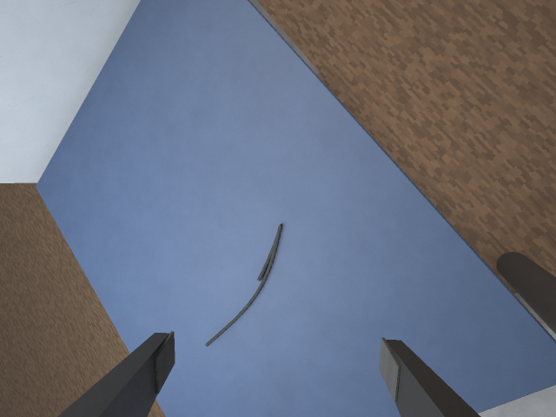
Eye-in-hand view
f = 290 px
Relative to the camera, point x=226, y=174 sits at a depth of 45.5 centimeters.
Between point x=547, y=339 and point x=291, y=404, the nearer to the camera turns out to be point x=547, y=339.
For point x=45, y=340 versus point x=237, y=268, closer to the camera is point x=237, y=268.
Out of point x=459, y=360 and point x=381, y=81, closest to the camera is point x=459, y=360.
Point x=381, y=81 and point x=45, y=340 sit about 277.7 centimeters from each other.
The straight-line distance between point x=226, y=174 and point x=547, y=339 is 43.9 centimeters.
